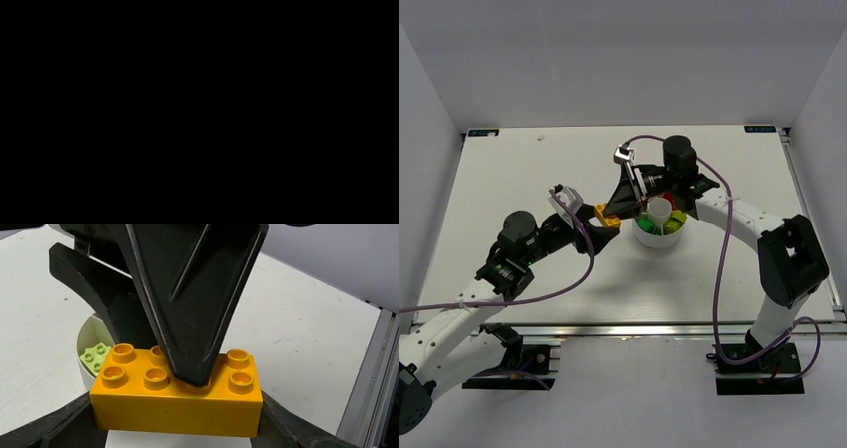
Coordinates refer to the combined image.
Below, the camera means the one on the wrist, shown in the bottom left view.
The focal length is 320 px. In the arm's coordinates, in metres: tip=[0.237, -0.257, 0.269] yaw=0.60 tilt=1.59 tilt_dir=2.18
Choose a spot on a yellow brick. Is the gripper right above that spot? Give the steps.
Yellow brick: at (181, 400)
Where the gripper would land: (178, 395)
Gap right in the image ≈ -0.001 m
Gap up in the image ≈ -0.021 m
Image right, in the arm's axes = (cos(yaw), sin(yaw)) = (cos(0.60), sin(0.60)) = (0.825, 0.565)
Image up, in the arm's axes = (-sin(yaw), cos(yaw)) = (-0.565, 0.825)
Move = gap right × image right + gap up × image up = -0.001 × (0.825, 0.565) + (-0.021) × (-0.565, 0.825) = (0.011, -0.018) m
Target = tip + move = (0.237, -0.257) + (0.011, -0.018) = (0.248, -0.275) m
Length of the move = √(0.011² + (-0.018)²) = 0.021 m
Lined up (within 0.02 m)? 0.021 ≥ 0.02, so no
